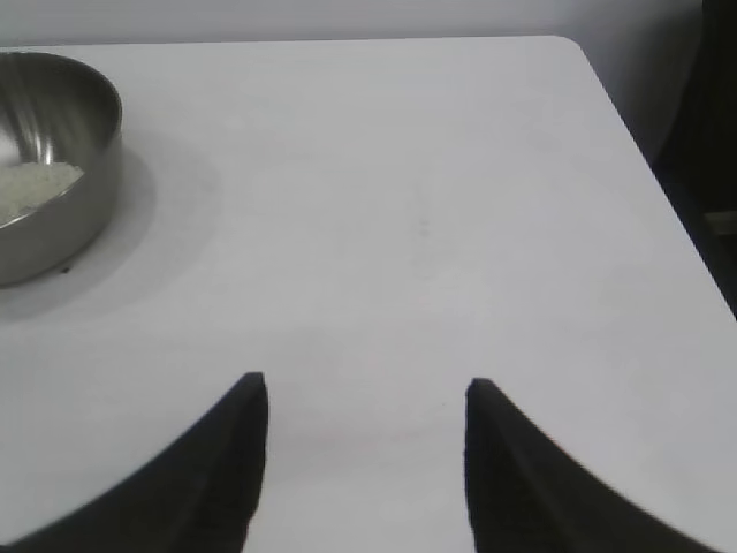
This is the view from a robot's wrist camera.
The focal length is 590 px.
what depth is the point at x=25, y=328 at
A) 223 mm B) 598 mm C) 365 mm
C
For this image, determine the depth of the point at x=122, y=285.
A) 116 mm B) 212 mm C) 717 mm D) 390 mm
D
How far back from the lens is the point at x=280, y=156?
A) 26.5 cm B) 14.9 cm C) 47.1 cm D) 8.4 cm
C
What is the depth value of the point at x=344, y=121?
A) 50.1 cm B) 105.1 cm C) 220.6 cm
A
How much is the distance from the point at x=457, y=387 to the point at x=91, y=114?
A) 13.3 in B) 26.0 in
A
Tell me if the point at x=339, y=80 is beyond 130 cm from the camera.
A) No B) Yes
A
